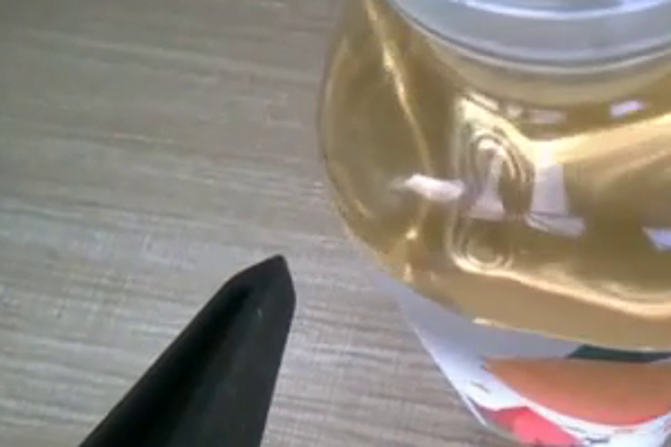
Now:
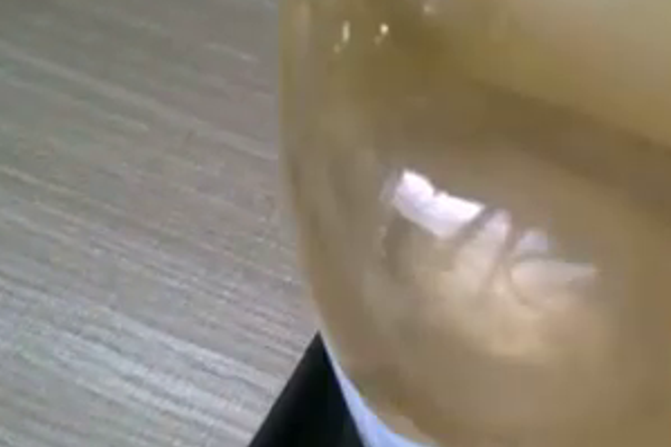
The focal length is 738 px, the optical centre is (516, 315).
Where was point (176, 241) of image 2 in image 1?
[267, 161]
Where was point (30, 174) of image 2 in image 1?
[141, 134]
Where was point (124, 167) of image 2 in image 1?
[210, 113]
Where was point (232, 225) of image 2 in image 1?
[305, 140]
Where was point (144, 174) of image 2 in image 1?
[227, 115]
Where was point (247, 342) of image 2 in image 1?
[342, 222]
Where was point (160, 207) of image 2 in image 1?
[247, 138]
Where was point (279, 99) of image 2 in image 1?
[314, 34]
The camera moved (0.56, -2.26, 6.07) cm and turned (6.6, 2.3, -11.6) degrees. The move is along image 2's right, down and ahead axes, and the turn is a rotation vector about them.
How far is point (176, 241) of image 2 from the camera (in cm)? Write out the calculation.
In image 1: (267, 161)
Lens distortion: small
With the camera's turn undone = (267, 161) rotated by (-6.6, -2.3, 11.6) degrees = (267, 197)
Parallax in x = 267 − 176 = 91 px
Pixels from centre = 267 − 516 = -249 px
Depth = (focal length × move right − pixels from centre × move ahead) / parallax = (738 × 0.56 − (-249) × 6.07) / 91 = (413.28 − (-1511.43)) / 91 = 1924.71 / 91 = 21.2 cm
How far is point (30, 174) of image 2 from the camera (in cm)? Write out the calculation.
In image 1: (141, 134)
Lens distortion: small
With the camera's turn undone = (141, 134) rotated by (-6.6, -2.3, 11.6) degrees = (150, 145)
Parallax in x = 150 − 30 = 120 px
Pixels from centre = 150 − 516 = -366 px
Depth = (focal length × move right − pixels from centre × move ahead) / parallax = (738 × 0.56 − (-366) × 6.07) / 120 = (413.28 − (-2221.62)) / 120 = 2634.9 / 120 = 22.0 cm
